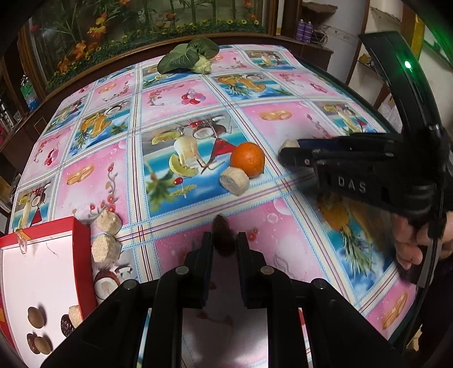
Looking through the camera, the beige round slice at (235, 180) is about 0.143m away.
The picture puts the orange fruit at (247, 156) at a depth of 0.145m.
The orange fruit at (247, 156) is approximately 0.031m in width.
